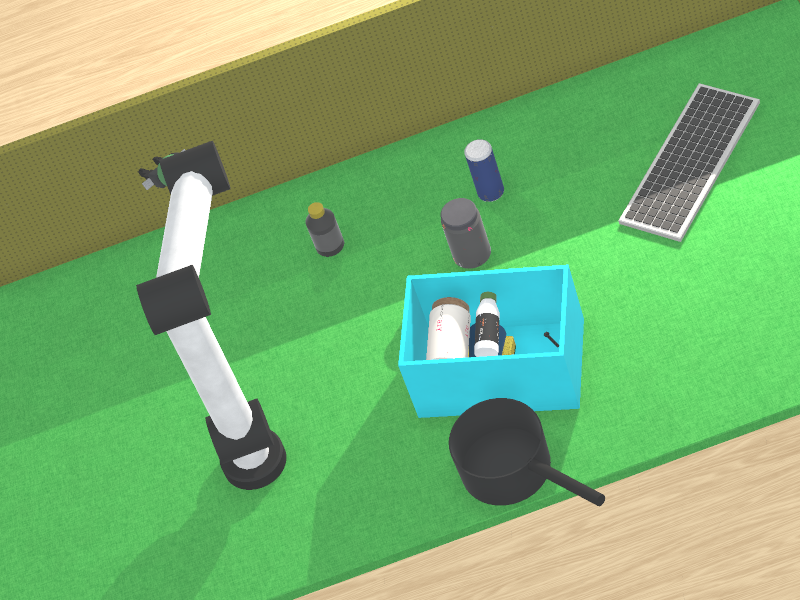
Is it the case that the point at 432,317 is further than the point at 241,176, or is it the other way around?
the point at 241,176

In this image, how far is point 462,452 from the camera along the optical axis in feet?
15.70

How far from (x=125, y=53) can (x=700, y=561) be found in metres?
2.11

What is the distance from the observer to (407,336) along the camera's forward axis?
4.79 meters

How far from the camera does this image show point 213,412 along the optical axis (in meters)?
4.70

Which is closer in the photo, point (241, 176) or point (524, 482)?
point (524, 482)

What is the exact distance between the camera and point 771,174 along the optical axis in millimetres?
5029

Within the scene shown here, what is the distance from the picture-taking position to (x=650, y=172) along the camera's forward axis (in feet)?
16.66

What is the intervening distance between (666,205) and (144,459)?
1093 mm

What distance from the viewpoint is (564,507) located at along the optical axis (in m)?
5.53

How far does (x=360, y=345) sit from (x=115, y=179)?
59.3 cm

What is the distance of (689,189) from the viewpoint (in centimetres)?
502.9

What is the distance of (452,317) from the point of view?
4823 millimetres

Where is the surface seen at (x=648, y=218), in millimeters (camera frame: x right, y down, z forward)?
(469, -154, 5010)

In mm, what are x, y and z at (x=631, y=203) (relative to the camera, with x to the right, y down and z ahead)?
(440, -184, 5044)

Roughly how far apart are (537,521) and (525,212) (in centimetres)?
75.5

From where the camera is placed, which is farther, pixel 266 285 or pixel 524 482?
pixel 266 285
